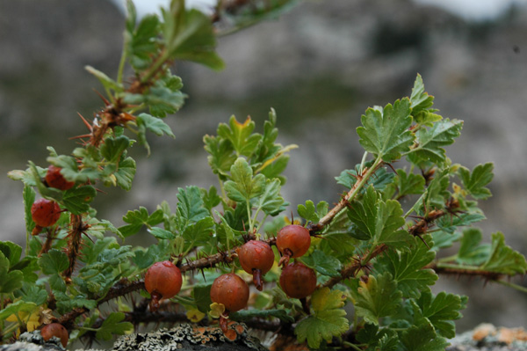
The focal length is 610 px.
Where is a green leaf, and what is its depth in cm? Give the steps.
Location: (190, 36)
Edge pixels: (162, 9), (218, 69)
Span in the image = sqrt((218 - 162)**2 + (69 - 9)**2) = 82 px
True span ~ 1.9 cm
Depth = focal length * true span / span in the image = 610 * 1.9 / 82 = 14.1 cm
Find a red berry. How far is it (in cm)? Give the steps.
Location: (256, 259)
Edge pixels: (253, 240), (261, 290)
Span in the image = sqrt((261 - 253)**2 + (290 - 240)**2) = 51 px
True span ~ 1.4 cm
Depth = focal length * true span / span in the image = 610 * 1.4 / 51 = 16.7 cm
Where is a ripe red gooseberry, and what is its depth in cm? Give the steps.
Location: (162, 281)
Edge pixels: (152, 310), (169, 261)
Span in the image = sqrt((169 - 152)**2 + (310 - 261)**2) = 52 px
True span ~ 1.5 cm
Depth = focal length * true span / span in the image = 610 * 1.5 / 52 = 17.6 cm
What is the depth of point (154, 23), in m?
0.150
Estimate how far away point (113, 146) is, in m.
0.163
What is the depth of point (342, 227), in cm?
18.2
